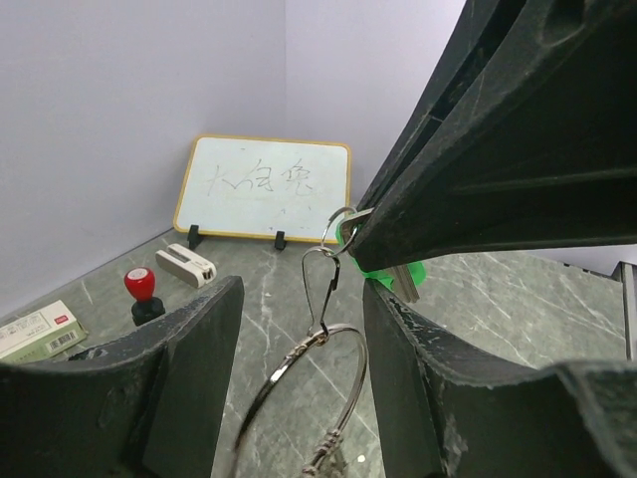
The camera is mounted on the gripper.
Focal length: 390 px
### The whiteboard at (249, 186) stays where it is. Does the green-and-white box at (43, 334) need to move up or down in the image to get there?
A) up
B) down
A)

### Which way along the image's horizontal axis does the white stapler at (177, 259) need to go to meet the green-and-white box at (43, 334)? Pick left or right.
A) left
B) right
A)

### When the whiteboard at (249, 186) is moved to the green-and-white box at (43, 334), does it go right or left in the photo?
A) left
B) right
A)

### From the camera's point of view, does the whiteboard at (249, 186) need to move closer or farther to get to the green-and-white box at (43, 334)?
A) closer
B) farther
A)

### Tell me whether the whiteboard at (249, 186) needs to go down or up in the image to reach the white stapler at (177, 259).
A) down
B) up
A)

